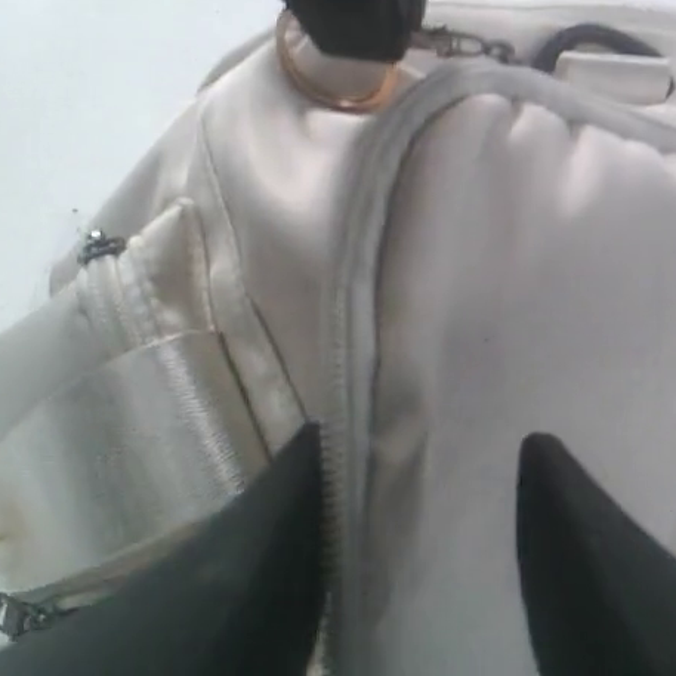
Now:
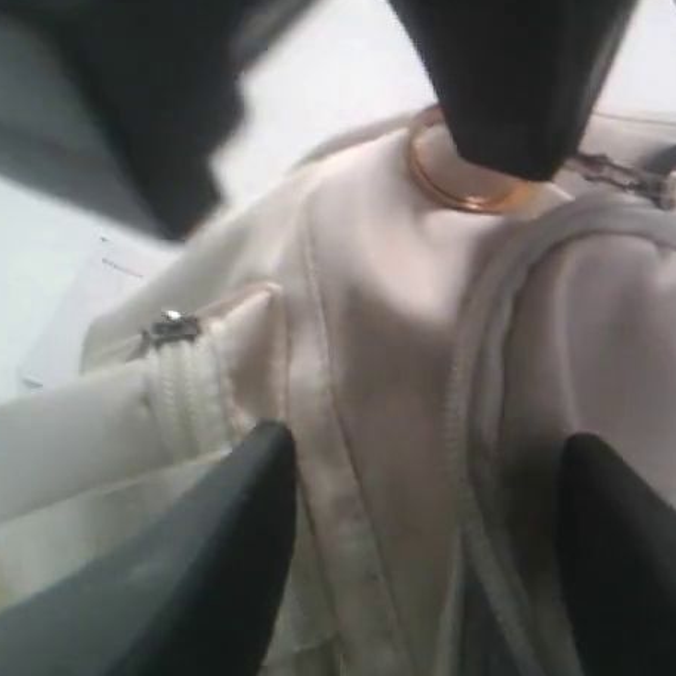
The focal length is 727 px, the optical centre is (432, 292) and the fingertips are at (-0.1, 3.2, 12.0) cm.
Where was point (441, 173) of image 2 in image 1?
[320, 77]
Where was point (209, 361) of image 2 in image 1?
[130, 269]
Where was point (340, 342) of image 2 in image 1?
[246, 239]
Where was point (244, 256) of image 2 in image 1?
[162, 178]
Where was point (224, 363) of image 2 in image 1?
[143, 269]
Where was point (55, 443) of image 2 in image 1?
[20, 362]
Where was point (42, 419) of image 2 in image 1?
[8, 345]
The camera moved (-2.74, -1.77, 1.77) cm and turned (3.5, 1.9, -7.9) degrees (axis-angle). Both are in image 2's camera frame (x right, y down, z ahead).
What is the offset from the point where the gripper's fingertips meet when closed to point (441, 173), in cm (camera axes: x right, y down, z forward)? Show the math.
Match in image 1: (320, 77)
Lens distortion: small
Without the rotation = (320, 77) rotated by (-3.5, -1.9, 7.9) degrees = (325, 109)
Parallax in x = 325 - 441 = -116 px
Pixels from centre = 325 - 432 = -107 px
Depth = (focal length · move right - pixels from centre · move ahead) / parallax = (727 · (-2.74) - (-107) · 1.77) / (-116) = (-1991.98 - (-189.39)) / (-116) = -1802.59 / (-116) = 15.5 cm
Right of the camera = (x - centre x) · depth / focal length = (441 - 432) · 15.5 / 727 = 0.2 cm
Down from the camera = (y - centre y) · depth / focal length = (173 - 292) · 15.5 / 727 = -2.5 cm
Offset = (right, down, depth) - fingertips = (0.2, -2.5, 15.5) - (-0.1, 3.2, 12.0) = (0.3, -5.7, 3.5) cm
Between the fingers? no
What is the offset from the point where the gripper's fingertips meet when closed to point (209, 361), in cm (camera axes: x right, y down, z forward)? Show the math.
Match in image 1: (130, 269)
Lens distortion: small
Without the rotation = (130, 269) rotated by (-3.5, -1.9, 7.9) degrees = (105, 270)
Parallax in x = 105 - 209 = -104 px
Pixels from centre = 105 - 432 = -327 px
Depth = (focal length · move right - pixels from centre · move ahead) / parallax = (727 · (-2.74) - (-327) · 1.77) / (-104) = (-1991.98 - (-578.79)) / (-104) = -1413.19 / (-104) = 13.6 cm
Right of the camera = (x - centre x) · depth / focal length = (209 - 432) · 13.6 / 727 = -4.2 cm
Down from the camera = (y - centre y) · depth / focal length = (361 - 292) · 13.6 / 727 = 1.3 cm
Offset = (right, down, depth) - fingertips = (-4.2, 1.3, 13.6) - (-0.1, 3.2, 12.0) = (-4.1, -1.9, 1.6) cm
Between the fingers? no
